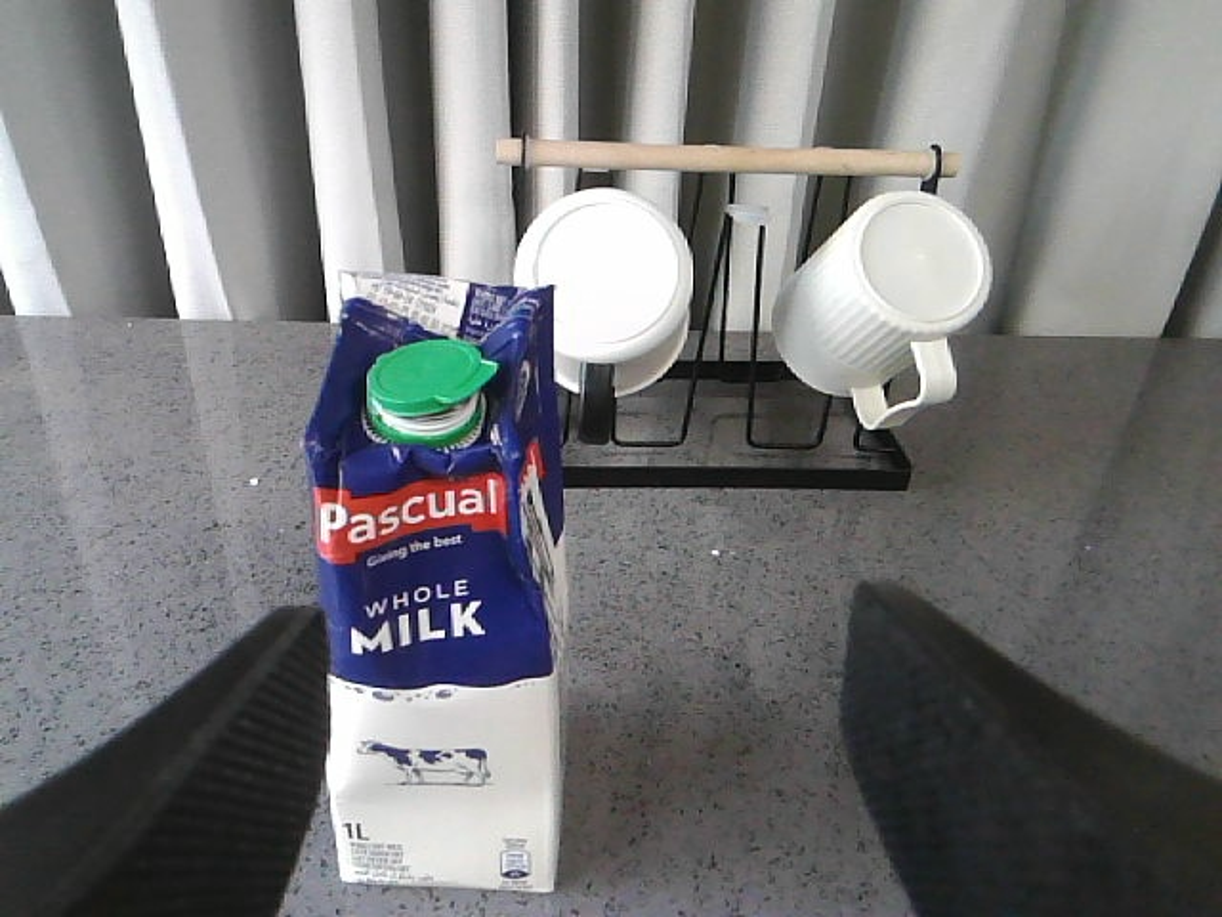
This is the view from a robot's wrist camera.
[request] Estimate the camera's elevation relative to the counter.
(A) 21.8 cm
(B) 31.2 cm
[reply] B
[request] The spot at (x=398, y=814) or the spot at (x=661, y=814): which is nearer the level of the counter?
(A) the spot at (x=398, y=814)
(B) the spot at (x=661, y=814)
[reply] B
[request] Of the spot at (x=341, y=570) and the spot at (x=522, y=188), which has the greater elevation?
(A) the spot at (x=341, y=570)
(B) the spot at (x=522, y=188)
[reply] A
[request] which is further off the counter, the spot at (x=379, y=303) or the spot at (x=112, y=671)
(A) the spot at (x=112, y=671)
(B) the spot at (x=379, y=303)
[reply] B
